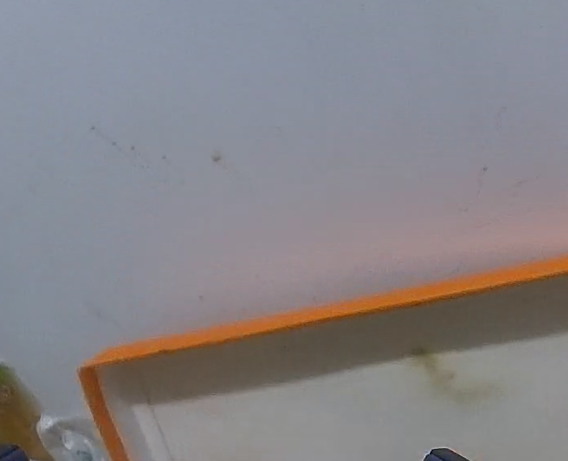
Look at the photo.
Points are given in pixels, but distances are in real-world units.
**How far off is point <234, 169> from point <150, 414>? Use a full sentence.**
The vector from point <150, 414> to point <234, 169> has a length of 18.8 centimeters.

**How far off is point <63, 204> from point <538, 30>? Use a full sentence.**
The vector from point <538, 30> to point <63, 204> has a length of 34.8 centimeters.

**How far off is point <567, 422> from point <69, 430>? Use a full sentence.**
The vector from point <69, 430> to point <567, 422> has a length of 39.3 centimeters.

**Give the depth of point <69, 430> relative to the camera. Use a full sentence.**
The camera is separated from point <69, 430> by 47.4 centimeters.

**is point <63, 204> more distant from the lens than point <146, 74>
Write 1 for yes and 0 for no.**
1

**Depth of point <234, 169> from the viewer? Use a full sentence.**
The estimated depth of point <234, 169> from the camera is 38.3 centimeters.

